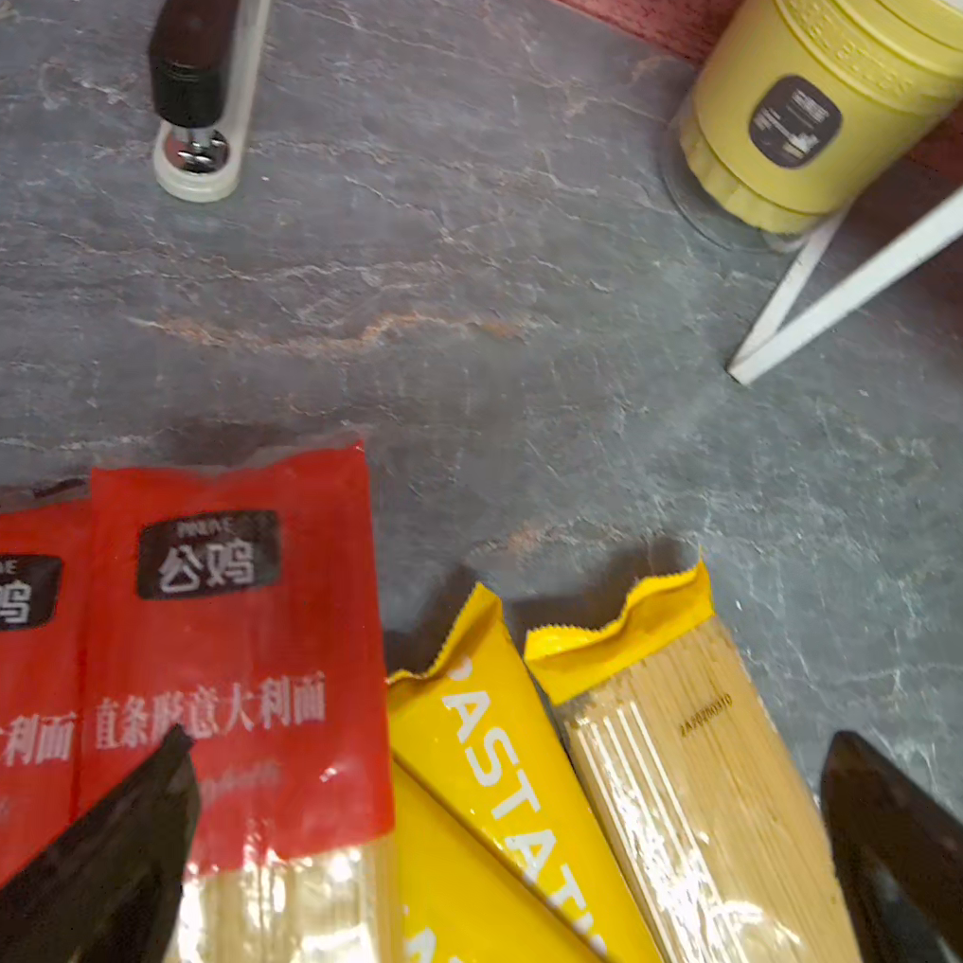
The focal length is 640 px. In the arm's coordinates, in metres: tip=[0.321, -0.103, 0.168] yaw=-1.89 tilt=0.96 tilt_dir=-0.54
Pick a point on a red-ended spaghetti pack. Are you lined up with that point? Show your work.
Red-ended spaghetti pack: at (235, 638)
Going straight down, the gripper lands at: (395, 764)
Error right in the picture ≈ -0.048 m
Error up in the picture ≈ 0.030 m
Picture right, in the arm's axes = (cos(yaw), sin(yaw)) = (cos(-1.89), sin(-1.89)) = (-0.314, -0.949)
Picture up, in the arm's axes = (-sin(yaw), cos(yaw)) = (0.949, -0.314)
Move = error right × picture right + error up × picture up = -0.048 × (-0.314, -0.949) + 0.030 × (0.949, -0.314) = (0.044, 0.036) m
Goal = tip + move = (0.321, -0.103) + (0.044, 0.036) = (0.365, -0.067) m
Distance to move = √(0.044² + 0.036²) = 0.057 m
Lined up (within 0.02 m)? 0.057 ≥ 0.02, so no
